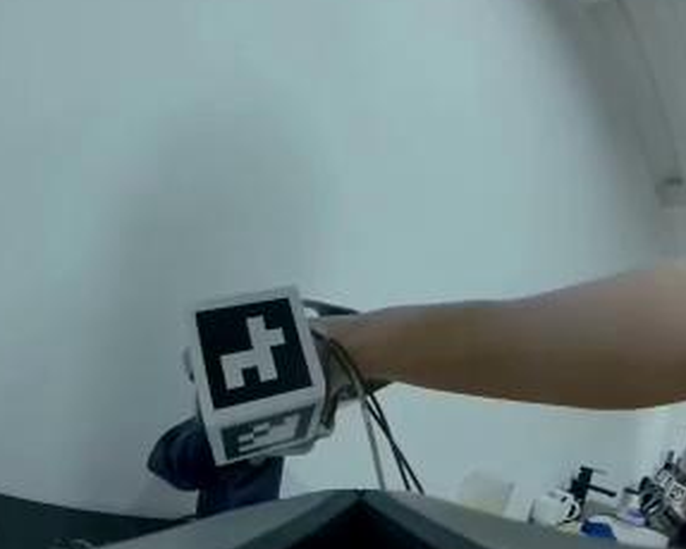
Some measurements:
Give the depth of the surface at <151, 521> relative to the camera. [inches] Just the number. 13.1
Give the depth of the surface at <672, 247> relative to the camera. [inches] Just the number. 88.6
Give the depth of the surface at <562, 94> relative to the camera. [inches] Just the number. 40.3
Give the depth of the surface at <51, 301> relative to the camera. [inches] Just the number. 12.1
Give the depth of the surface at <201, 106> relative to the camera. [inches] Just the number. 15.9
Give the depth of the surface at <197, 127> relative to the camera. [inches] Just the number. 15.8
